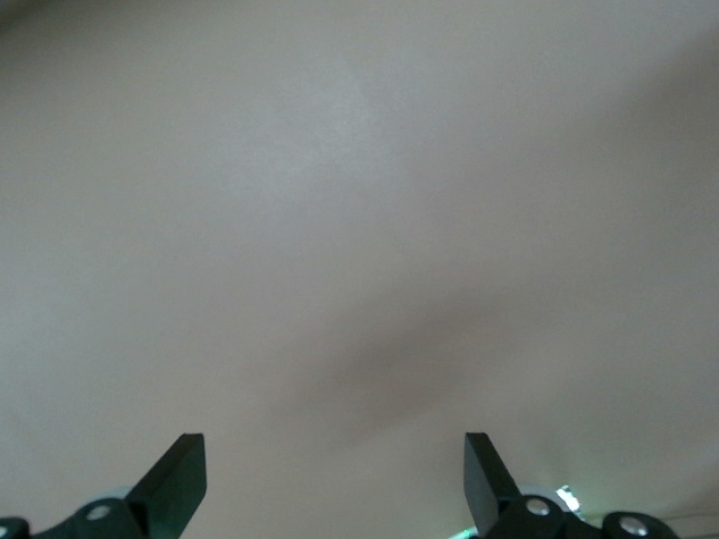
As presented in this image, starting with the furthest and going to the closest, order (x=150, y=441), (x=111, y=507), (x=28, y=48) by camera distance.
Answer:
1. (x=150, y=441)
2. (x=28, y=48)
3. (x=111, y=507)

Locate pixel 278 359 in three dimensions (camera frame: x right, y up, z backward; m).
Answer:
(-0.105, -0.117, -0.575)

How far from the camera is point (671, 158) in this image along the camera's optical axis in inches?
21.05

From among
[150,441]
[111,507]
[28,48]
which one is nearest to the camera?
[111,507]

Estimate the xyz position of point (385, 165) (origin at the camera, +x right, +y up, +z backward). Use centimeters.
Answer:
(3.2, 12.7, -53.6)

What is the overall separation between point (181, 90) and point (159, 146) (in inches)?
2.83

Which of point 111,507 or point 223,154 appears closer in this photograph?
point 111,507

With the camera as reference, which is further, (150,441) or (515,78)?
(150,441)

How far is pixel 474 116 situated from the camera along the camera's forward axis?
1.730ft

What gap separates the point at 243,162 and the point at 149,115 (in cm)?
12.4

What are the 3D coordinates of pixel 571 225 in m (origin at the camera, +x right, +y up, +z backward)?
(0.266, 0.056, -0.548)

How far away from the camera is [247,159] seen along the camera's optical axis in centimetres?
53.5

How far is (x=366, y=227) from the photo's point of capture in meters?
0.548

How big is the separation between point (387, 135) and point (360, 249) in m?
0.141

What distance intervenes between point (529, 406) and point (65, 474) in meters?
0.641

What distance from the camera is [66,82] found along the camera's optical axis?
518mm

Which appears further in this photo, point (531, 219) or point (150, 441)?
point (150, 441)

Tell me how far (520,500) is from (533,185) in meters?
0.496

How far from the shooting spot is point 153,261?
55.4 centimetres

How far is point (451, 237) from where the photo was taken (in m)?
0.550

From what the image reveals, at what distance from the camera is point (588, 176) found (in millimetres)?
538

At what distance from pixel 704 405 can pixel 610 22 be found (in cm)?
51.2

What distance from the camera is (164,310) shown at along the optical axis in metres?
0.564
